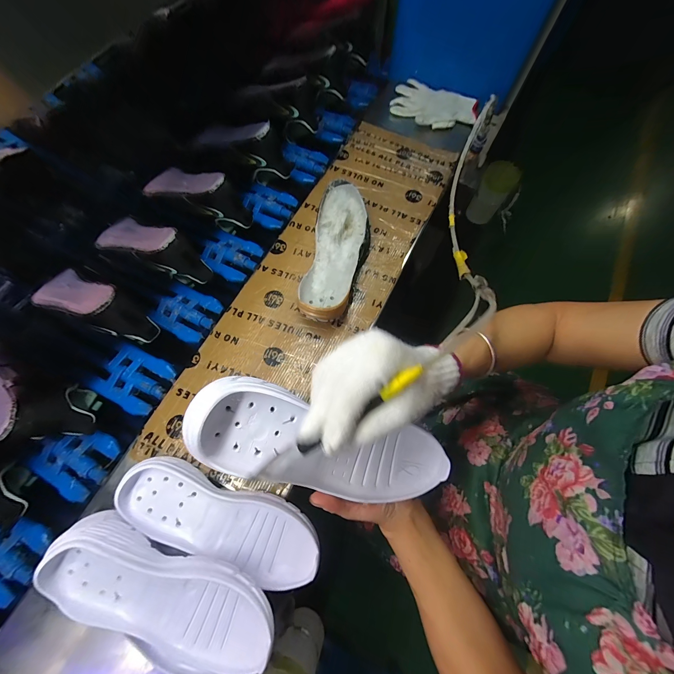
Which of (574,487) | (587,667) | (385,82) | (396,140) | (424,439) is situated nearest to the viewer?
(587,667)

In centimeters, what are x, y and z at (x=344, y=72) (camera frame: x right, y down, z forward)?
(1.8, -62.7, 68.6)

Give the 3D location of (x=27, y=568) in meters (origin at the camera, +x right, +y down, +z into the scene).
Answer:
(-0.423, 0.317, 0.396)

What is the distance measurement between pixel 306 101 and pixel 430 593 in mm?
862

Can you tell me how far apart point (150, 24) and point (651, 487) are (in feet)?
4.065

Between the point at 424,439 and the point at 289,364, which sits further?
the point at 289,364

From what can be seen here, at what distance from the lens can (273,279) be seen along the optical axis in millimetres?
512

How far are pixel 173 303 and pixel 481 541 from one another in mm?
592

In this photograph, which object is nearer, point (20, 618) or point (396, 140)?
point (20, 618)

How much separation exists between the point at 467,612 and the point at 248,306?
48.7 cm

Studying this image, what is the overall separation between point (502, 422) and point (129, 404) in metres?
0.575

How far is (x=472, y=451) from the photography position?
38.5 cm

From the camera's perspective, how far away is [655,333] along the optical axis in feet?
0.787

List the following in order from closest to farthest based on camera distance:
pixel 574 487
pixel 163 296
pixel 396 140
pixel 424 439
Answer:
1. pixel 574 487
2. pixel 424 439
3. pixel 163 296
4. pixel 396 140

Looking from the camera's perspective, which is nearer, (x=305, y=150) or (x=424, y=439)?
(x=424, y=439)

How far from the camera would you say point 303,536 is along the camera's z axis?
0.357 metres

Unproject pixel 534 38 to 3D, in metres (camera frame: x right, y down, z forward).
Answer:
(0.343, -0.518, 0.502)

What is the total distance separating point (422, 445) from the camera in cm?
33.4

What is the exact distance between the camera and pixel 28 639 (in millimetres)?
350

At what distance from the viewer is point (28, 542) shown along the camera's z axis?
410mm

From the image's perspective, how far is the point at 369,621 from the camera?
0.917 metres

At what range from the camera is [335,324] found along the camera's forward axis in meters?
0.482

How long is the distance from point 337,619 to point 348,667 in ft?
0.405
